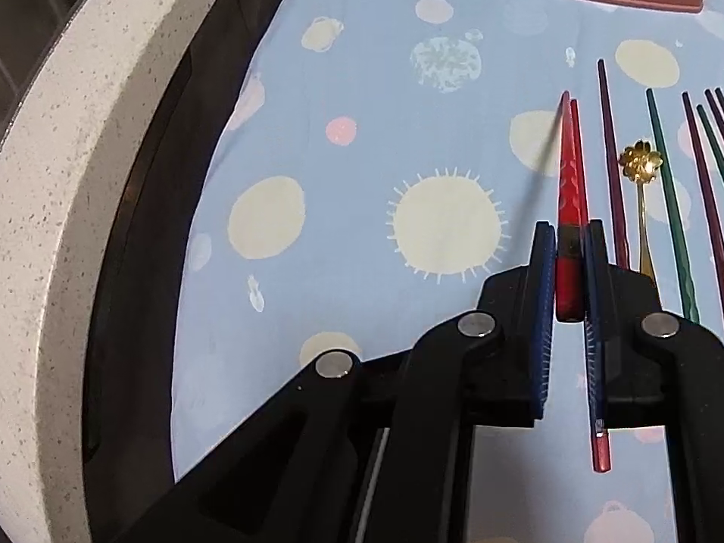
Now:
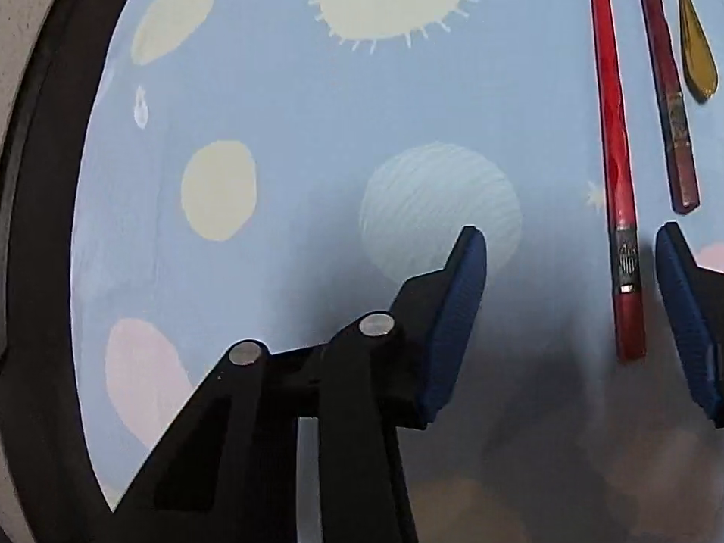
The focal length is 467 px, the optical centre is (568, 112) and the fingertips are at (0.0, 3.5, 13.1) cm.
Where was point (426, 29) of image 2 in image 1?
[474, 270]
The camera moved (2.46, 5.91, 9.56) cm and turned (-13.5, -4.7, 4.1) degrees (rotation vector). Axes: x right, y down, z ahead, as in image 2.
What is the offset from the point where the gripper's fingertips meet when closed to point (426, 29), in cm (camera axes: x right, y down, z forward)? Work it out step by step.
In image 1: (474, 270)
Lens distortion: too large to triangulate
Estimated depth ≈ 16.0 cm
Right of the camera ≈ -5.1 cm
Down from the camera ≈ -3.0 cm
Offset = (right, down, depth) - fingertips = (-5.1, -3.0, 16.0) - (0.0, 3.5, 13.1) = (-5.1, -6.5, 2.9) cm
Between the fingers? no
